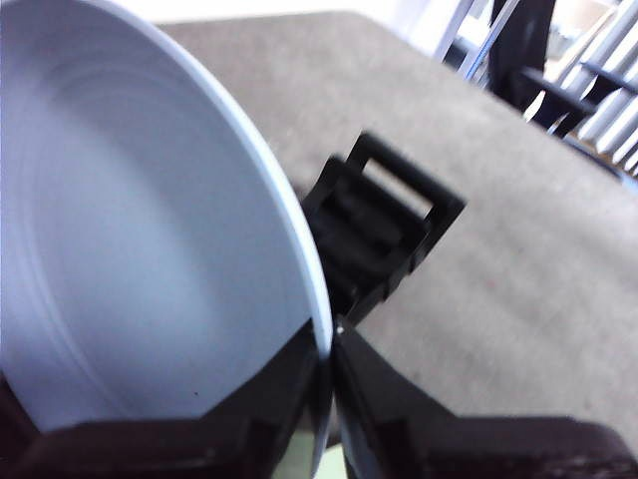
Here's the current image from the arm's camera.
<question>Depth of the blue plate near (141, 221) from the viewer?</question>
<answer>0.163 m</answer>
<question>Depth of the point at (527, 354) from the viewer?</question>
<answer>0.412 m</answer>
<question>Depth of the rack near (384, 230) from the viewer?</question>
<answer>0.412 m</answer>
